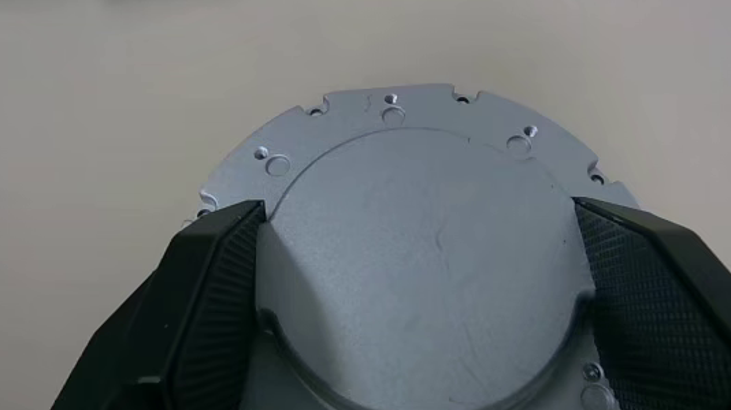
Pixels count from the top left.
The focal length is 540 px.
the round grey metal lid real width	7 cm
the round grey metal lid camera range	9 cm
